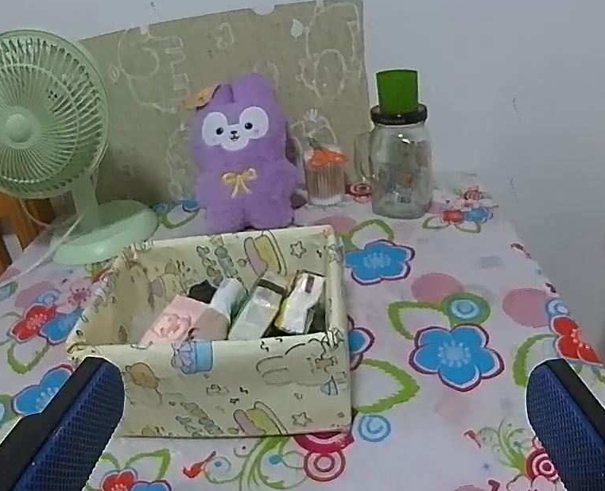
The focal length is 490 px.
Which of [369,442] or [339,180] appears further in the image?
[339,180]

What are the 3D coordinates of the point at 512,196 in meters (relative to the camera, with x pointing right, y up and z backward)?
(0.346, 0.079, -0.753)

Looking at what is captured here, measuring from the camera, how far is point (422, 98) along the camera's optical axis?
68.5 centimetres

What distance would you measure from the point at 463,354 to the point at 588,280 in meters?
0.597

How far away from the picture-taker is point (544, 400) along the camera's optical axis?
0.099 metres

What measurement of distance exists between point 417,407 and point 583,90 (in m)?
0.600

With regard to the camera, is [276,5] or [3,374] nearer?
[3,374]

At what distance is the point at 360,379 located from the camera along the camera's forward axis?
0.391 meters

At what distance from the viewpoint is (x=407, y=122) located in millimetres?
565

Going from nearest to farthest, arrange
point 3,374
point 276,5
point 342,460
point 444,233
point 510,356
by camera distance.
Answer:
point 342,460 < point 510,356 < point 3,374 < point 444,233 < point 276,5

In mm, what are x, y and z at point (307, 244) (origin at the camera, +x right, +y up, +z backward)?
(4, 1, -429)

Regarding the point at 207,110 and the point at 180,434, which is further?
the point at 207,110

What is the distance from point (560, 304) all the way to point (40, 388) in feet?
1.683

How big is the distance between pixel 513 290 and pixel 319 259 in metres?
0.203

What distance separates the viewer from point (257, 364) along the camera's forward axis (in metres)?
0.302

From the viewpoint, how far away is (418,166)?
59.5 cm

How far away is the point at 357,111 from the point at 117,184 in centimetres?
40.6

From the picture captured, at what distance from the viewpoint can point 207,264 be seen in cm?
43.9

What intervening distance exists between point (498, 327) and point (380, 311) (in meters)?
0.114

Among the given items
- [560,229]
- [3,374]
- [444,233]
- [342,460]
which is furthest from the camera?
[560,229]

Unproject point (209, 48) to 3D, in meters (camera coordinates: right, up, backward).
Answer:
(-0.137, 0.284, -0.661)

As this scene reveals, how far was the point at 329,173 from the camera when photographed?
2.183 feet

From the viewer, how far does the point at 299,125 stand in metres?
0.713
